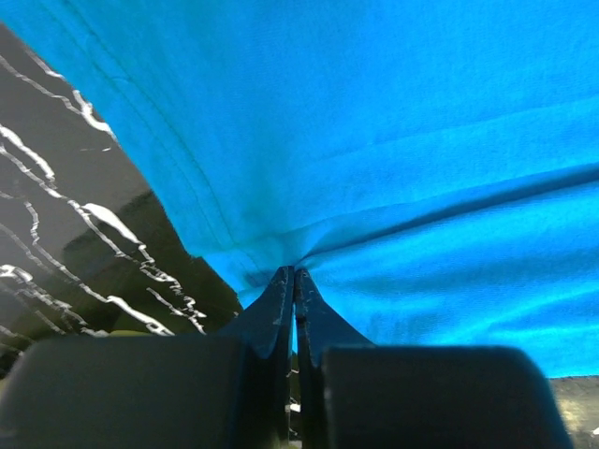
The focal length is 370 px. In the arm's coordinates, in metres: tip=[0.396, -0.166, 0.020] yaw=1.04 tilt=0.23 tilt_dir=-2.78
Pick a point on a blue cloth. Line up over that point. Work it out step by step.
Blue cloth: at (396, 149)
Where the gripper would land: (298, 268)
Gap right in the picture ≈ 0.030 m
Gap up in the picture ≈ 0.056 m
Picture right, in the arm's axes = (cos(yaw), sin(yaw)) = (cos(1.04), sin(1.04)) = (0.506, 0.862)
Picture up, in the arm's axes = (-sin(yaw), cos(yaw)) = (-0.862, 0.506)
Move = gap right · picture right + gap up · picture up = 0.030 · (0.506, 0.862) + 0.056 · (-0.862, 0.506) = (-0.033, 0.054) m
Target = tip + move = (0.396, -0.166) + (-0.033, 0.054) = (0.363, -0.112) m
Length of the move = √((-0.033)² + 0.054²) = 0.063 m
Lined up before moving (within 0.02 m)? 0.063 ≥ 0.02, so no
